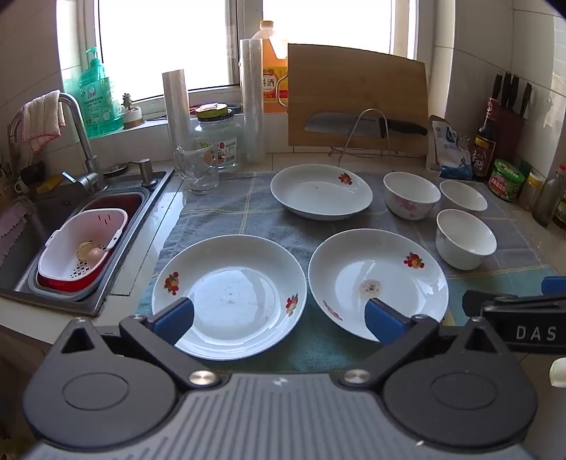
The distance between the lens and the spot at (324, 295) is 30.1 centimetres.
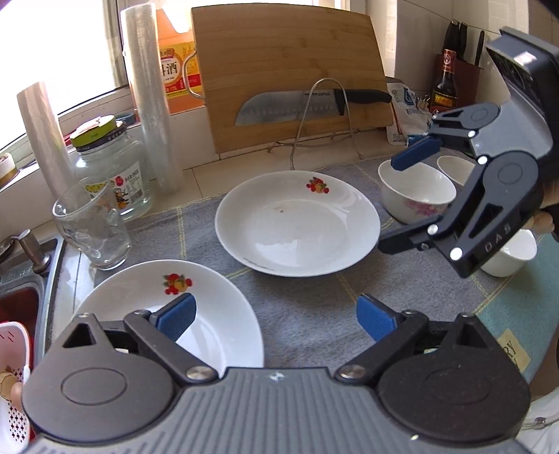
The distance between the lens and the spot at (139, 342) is 7.5 centimetres.
